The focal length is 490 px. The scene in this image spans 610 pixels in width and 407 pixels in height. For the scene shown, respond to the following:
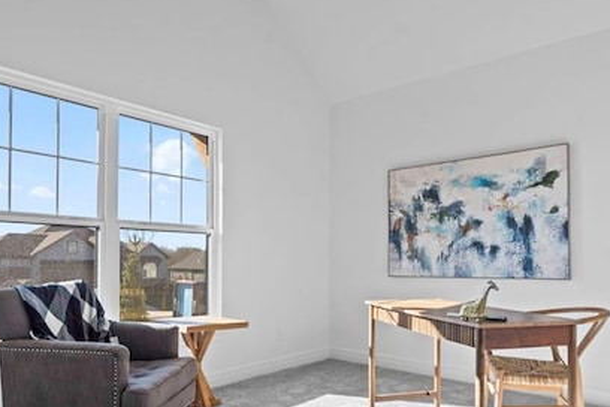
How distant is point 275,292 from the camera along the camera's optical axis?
454 centimetres

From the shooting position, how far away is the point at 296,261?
4.77 m

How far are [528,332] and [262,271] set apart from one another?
265 cm

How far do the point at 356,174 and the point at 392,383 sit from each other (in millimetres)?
2096

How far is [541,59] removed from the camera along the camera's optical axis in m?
3.96

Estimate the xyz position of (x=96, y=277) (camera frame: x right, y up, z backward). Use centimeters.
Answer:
(-144, -52, -338)

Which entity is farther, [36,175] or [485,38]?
[485,38]

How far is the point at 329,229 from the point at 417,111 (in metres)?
1.47

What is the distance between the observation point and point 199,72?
4.12 metres

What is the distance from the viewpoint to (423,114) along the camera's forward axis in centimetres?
461

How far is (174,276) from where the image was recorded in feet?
12.6

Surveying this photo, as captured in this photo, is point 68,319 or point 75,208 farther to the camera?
point 75,208

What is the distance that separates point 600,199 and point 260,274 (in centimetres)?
276

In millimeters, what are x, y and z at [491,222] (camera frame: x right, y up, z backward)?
(1535, -161, -4043)

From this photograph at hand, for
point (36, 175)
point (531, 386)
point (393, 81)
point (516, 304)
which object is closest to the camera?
point (531, 386)

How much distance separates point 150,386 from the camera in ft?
7.49

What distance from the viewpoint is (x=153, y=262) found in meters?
3.71

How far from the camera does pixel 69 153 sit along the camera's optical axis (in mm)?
3333

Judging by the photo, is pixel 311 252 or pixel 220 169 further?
pixel 311 252

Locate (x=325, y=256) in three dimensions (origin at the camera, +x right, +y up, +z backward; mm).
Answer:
(211, -563, -5104)

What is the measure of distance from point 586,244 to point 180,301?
311 cm

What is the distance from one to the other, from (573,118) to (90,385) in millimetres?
3691

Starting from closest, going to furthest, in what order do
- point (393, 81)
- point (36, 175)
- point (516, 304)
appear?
point (36, 175) → point (516, 304) → point (393, 81)
